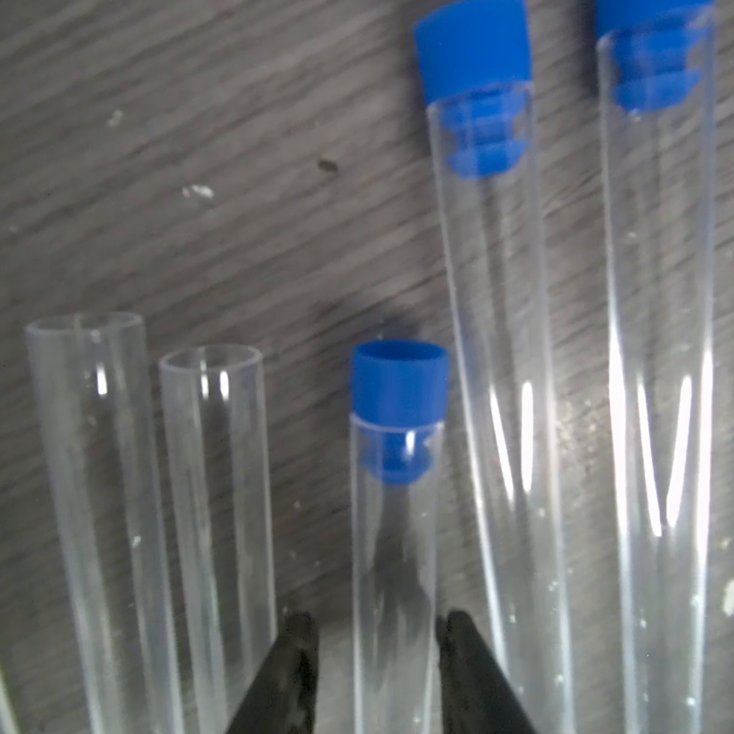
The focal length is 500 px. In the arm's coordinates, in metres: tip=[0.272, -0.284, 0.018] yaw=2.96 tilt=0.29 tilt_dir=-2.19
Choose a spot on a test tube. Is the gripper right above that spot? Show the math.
Test tube: at (473, 42)
Spot straight below the gripper: (362, 640)
Offset right in the image ≈ 0.014 m
Offset up in the image ≈ 0.095 m
Image right, in the arm's axes = (cos(yaw), sin(yaw)) = (cos(2.96), sin(2.96)) = (-0.984, 0.181)
Image up, in the arm's axes = (-sin(yaw), cos(yaw)) = (-0.181, -0.984)
Move = offset right × image right + offset up × image up = 0.014 × (-0.984, 0.181) + 0.095 × (-0.181, -0.984) = (-0.031, -0.091) m
Target = tip + move = (0.272, -0.284) + (-0.031, -0.091) = (0.241, -0.375) m
Length of the move = √((-0.031)² + (-0.091)²) = 0.096 m
Lined up (within 0.02 m)? 0.096 ≥ 0.02, so no
